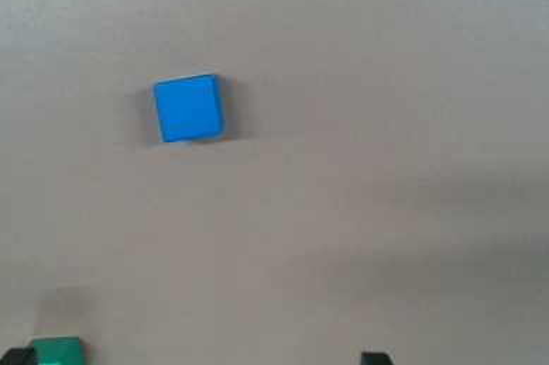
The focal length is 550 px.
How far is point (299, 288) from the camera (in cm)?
52.7
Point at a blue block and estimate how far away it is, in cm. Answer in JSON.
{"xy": [188, 102], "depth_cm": 44.5}
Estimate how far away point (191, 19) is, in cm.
48.1
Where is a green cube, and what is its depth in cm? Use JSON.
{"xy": [59, 355], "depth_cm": 51.8}
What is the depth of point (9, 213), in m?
0.525
